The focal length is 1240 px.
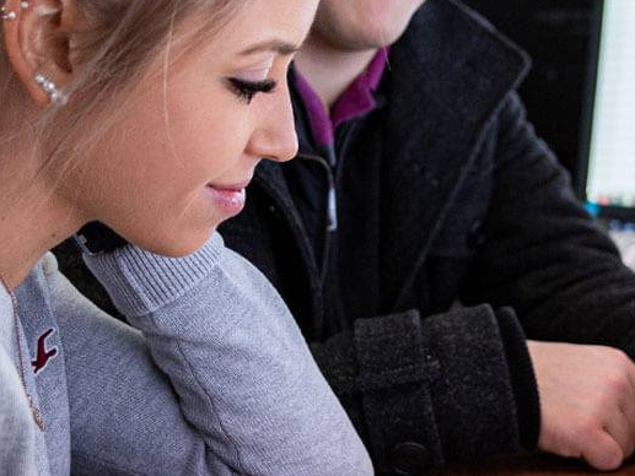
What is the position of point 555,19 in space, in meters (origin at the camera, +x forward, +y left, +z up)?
(2.00, -0.38, 0.35)

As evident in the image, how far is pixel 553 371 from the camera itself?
1.06 meters

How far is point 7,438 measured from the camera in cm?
65

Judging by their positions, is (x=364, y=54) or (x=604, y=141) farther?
(x=604, y=141)

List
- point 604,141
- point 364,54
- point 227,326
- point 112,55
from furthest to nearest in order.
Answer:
1. point 604,141
2. point 364,54
3. point 227,326
4. point 112,55

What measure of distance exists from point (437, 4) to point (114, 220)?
0.75 metres

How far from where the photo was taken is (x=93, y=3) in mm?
686

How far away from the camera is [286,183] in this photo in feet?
3.95

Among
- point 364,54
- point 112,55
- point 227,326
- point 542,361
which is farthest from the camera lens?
point 364,54

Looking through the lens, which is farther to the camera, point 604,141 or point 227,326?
point 604,141

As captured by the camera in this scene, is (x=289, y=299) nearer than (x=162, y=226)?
No

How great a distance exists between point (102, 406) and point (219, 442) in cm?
9

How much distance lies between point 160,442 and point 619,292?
55cm

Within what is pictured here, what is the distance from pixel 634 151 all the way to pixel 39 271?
3.22ft

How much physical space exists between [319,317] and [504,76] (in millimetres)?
376

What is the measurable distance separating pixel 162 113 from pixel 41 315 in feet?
0.84

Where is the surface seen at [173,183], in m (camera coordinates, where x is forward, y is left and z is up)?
(0.75, 0.09, 0.03)

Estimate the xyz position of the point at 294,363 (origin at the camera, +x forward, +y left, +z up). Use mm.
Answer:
(930, 18, -94)

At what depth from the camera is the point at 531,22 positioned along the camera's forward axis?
200 centimetres

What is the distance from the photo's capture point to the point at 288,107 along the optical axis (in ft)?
2.63

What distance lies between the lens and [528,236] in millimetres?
1402

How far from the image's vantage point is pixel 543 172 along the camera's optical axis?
145cm

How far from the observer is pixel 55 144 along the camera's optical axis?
0.74 m
